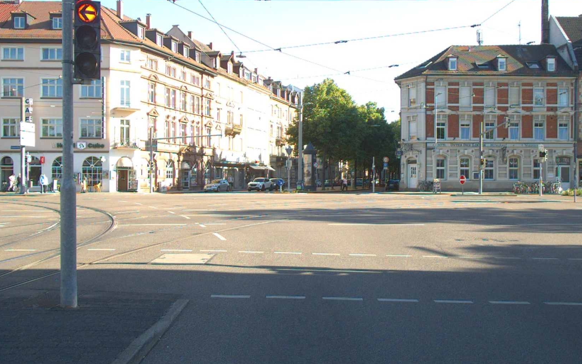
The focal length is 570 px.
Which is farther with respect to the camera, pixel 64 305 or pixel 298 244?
pixel 298 244

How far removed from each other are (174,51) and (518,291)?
6615 cm

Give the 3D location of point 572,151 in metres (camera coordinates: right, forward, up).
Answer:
(28.56, 57.40, 2.91)

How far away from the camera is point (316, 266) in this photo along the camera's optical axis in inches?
363

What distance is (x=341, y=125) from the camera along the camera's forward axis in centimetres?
6833

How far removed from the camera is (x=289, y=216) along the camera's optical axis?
19.0 m

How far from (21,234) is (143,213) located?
6.80 meters

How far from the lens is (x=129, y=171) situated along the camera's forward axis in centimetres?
5913

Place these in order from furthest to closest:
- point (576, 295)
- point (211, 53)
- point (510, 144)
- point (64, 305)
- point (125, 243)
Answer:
point (211, 53), point (510, 144), point (125, 243), point (576, 295), point (64, 305)

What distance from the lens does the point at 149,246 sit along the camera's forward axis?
11.1 m

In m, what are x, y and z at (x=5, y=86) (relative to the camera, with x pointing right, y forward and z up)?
(-28.43, 57.74, 9.07)

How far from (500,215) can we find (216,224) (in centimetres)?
1034

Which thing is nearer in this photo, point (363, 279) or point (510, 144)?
point (363, 279)

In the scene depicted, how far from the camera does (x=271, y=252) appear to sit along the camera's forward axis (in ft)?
34.9

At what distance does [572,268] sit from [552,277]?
3.89ft

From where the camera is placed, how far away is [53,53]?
190ft

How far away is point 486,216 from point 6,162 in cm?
5241

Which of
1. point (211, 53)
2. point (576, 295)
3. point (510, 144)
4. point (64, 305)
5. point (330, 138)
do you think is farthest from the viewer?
point (211, 53)

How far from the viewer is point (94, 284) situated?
747 centimetres

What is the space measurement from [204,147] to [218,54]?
12.8 metres

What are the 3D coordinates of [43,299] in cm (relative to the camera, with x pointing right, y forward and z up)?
(-280, 656, -127)

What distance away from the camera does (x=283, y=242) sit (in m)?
12.2

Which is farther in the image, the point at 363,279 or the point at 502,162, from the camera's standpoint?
the point at 502,162
